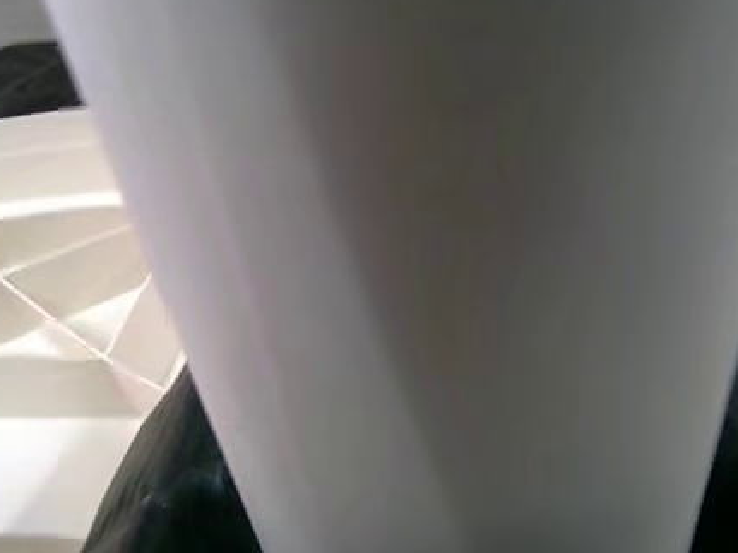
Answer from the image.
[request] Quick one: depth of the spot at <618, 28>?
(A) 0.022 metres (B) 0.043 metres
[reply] B
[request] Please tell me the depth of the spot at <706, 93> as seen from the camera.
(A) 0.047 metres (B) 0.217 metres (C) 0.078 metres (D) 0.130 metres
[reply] A
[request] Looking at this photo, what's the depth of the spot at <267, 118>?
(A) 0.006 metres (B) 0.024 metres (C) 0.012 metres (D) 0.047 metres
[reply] D
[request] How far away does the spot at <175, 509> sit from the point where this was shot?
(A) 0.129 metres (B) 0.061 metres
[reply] B
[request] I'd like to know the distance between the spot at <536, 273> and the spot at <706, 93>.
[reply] 0.017 metres
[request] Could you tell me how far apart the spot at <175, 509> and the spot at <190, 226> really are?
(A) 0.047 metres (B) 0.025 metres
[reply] B
